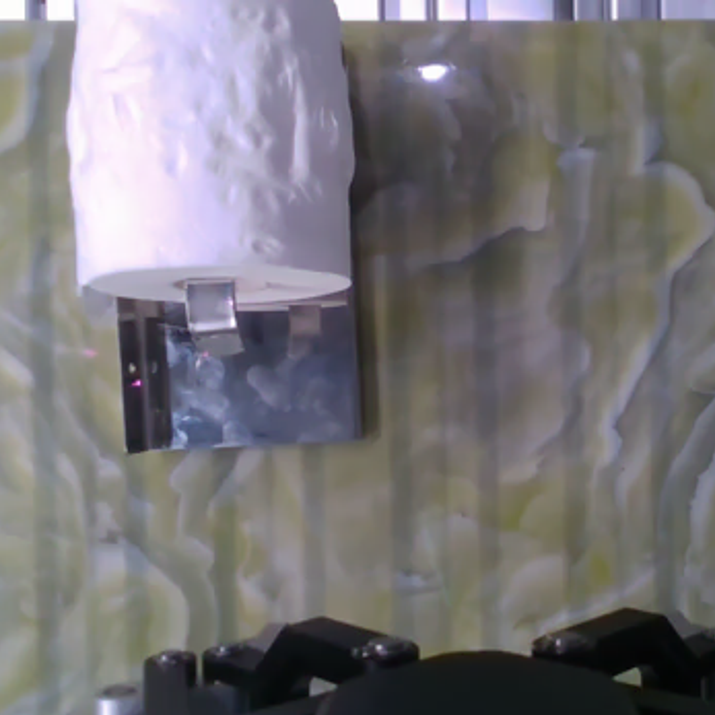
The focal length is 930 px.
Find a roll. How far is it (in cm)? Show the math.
Pixel: (209, 120)
Edge pixels: (71, 152), (353, 152)
Size in the image = 353 - 71 = 282 px
True size ≈ 9.7 cm
Distance = focal length · true size / size in the image = 930 · 9.7 / 282 = 32.0 cm
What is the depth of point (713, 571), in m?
0.423
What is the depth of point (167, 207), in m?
0.305
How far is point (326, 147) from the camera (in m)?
0.332
